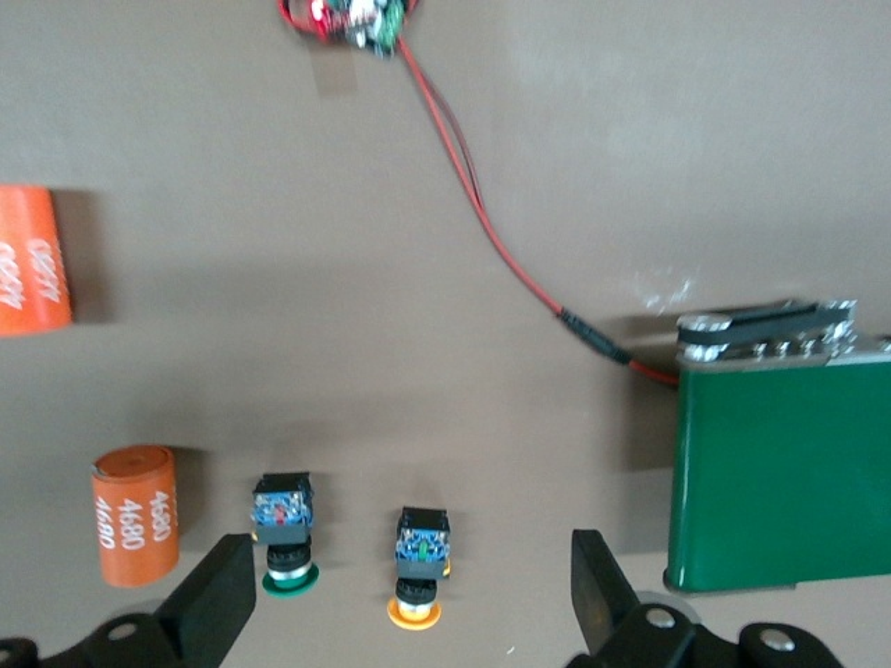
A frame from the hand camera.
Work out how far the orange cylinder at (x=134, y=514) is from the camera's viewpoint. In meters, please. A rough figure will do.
0.33m
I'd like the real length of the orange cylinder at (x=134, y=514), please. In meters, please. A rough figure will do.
0.09m
